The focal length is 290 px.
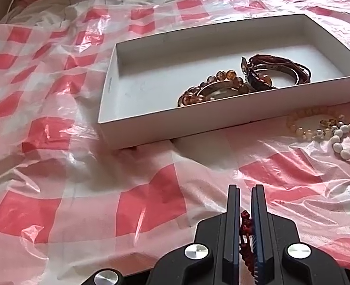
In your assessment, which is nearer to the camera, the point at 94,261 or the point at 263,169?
the point at 94,261

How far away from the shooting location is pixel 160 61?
39.7 cm

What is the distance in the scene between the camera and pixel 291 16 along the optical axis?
14.92 inches

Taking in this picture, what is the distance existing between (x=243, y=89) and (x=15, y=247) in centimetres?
26.8

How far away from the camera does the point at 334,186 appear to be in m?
0.192

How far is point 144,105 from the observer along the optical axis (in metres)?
0.332

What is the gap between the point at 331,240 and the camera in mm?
139

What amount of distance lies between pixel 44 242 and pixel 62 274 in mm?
37

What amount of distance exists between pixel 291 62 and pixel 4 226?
1.137ft

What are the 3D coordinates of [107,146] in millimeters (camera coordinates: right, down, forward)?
(-69, 4, 295)

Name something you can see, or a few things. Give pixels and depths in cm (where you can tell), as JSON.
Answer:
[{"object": "plastic cover", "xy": [54, 191], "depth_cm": 25.2}, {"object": "dark red cord", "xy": [246, 238]}, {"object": "amber bead bracelet", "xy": [212, 87]}, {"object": "white box", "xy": [128, 116]}]

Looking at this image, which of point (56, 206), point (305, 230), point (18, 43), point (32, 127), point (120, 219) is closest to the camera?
point (305, 230)

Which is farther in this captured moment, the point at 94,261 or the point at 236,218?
the point at 94,261

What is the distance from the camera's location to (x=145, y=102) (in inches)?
13.27

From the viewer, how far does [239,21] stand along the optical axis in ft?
1.260

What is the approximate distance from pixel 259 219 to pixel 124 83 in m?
0.312

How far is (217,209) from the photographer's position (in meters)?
0.180

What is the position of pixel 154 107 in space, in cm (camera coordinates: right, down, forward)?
(-2.4, -3.9, 32.6)
